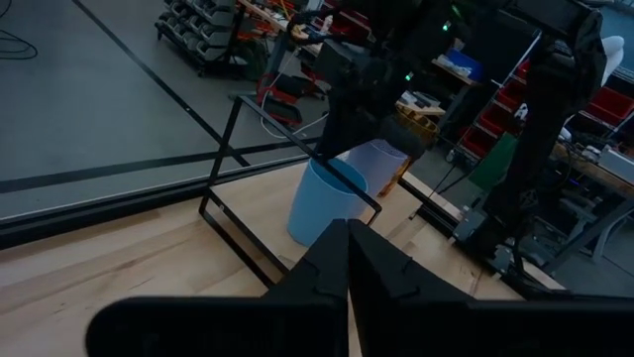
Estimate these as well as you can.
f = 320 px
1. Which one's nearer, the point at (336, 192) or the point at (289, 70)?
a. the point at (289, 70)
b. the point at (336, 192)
b. the point at (336, 192)
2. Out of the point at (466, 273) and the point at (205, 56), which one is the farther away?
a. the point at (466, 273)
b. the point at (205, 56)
b. the point at (205, 56)
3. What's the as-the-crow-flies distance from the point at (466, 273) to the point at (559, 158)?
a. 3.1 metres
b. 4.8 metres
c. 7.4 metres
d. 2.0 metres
d. 2.0 metres
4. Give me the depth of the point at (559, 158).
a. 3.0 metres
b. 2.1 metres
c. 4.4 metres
b. 2.1 metres
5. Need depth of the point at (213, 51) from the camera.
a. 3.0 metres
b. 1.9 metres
a. 3.0 metres
